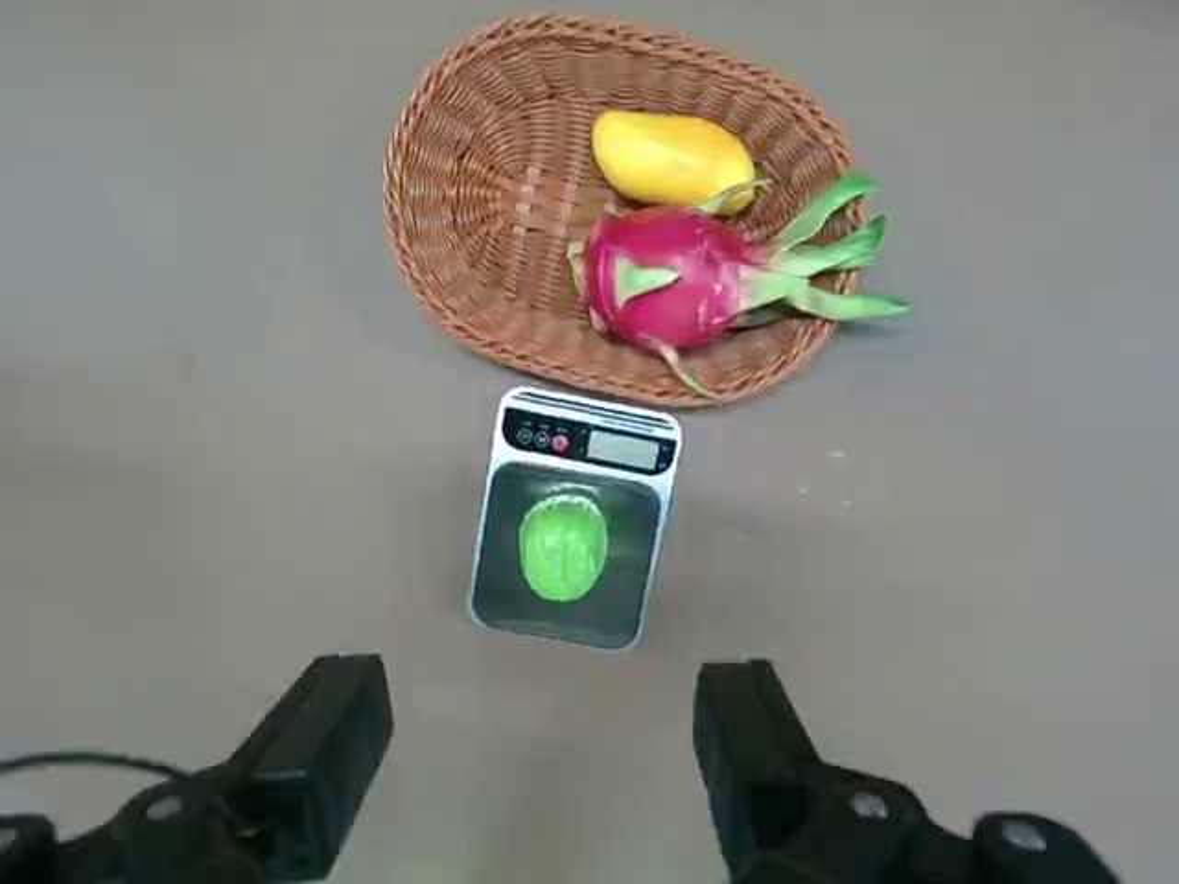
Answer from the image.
Input: Judging by the image, how wide do you think the apple is in mm?
Output: 64 mm
Input: i need the depth for the apple
Report lengths in mm.
Output: 506 mm
